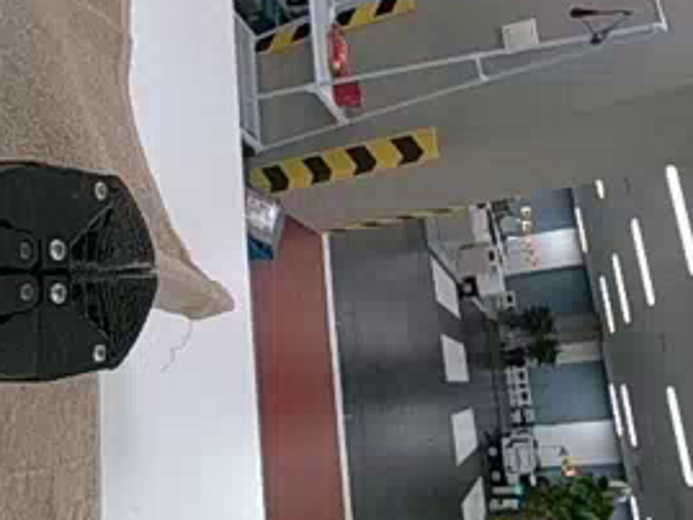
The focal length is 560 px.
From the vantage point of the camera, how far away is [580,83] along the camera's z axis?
196.4 centimetres

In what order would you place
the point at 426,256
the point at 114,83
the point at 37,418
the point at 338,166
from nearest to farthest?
the point at 37,418, the point at 114,83, the point at 338,166, the point at 426,256

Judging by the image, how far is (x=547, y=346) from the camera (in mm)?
12494

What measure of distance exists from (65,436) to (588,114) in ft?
6.748

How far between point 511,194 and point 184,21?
7.841 feet

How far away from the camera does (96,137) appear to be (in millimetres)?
322

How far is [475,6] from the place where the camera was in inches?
85.33

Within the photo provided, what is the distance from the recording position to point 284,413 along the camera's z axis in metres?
2.455

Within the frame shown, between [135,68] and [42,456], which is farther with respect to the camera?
[135,68]

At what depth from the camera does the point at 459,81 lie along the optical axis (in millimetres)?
2122

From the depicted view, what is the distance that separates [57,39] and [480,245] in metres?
8.149

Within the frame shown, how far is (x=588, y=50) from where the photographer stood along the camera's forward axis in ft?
6.017

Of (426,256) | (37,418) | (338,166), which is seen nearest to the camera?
(37,418)

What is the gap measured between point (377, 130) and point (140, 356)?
1.959 metres

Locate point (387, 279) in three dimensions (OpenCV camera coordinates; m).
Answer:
(0.327, 0.155, 4.476)

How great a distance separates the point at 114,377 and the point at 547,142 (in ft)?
6.927

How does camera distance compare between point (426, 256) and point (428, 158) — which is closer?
point (428, 158)

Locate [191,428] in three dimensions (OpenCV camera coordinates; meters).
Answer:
(-0.106, 0.116, 0.382)

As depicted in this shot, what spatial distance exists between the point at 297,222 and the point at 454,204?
796 millimetres

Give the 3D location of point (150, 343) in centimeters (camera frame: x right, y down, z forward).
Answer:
(-12.6, 5.4, 35.7)

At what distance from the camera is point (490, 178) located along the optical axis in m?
2.471

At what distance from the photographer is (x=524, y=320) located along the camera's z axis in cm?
1269.2

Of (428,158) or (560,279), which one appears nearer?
(428,158)
